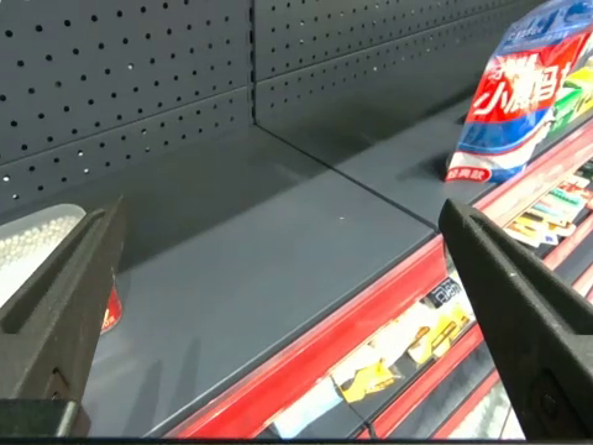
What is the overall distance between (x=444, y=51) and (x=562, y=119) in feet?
1.20

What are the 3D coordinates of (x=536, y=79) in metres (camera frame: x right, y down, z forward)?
(0.230, -0.138, 0.421)

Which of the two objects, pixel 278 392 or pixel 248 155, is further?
pixel 248 155

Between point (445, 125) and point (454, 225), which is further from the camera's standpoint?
point (445, 125)

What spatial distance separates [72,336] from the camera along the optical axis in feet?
0.28

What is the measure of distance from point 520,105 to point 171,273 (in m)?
0.37

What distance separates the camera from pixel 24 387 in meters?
0.07

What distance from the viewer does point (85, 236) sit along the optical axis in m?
0.10

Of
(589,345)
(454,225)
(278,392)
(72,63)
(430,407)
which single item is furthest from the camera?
(430,407)

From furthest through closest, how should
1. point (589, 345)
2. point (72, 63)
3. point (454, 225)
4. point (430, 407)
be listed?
point (430, 407) > point (72, 63) > point (454, 225) > point (589, 345)

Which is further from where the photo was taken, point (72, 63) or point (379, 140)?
point (379, 140)

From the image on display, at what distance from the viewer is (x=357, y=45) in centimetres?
69.2

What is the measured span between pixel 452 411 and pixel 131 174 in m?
1.05

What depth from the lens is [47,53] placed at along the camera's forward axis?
0.40m

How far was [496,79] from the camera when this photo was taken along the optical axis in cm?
38.9

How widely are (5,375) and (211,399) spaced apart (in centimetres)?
24.4

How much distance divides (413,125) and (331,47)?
7.46 inches

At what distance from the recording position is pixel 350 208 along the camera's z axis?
439 millimetres

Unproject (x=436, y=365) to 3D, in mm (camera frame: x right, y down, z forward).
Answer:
(261, 269, 795)

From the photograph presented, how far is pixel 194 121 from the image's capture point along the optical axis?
1.769ft

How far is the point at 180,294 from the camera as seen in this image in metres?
0.35

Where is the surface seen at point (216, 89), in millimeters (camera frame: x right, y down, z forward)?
(-108, -178, 544)

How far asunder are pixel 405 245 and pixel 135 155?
33.8 centimetres
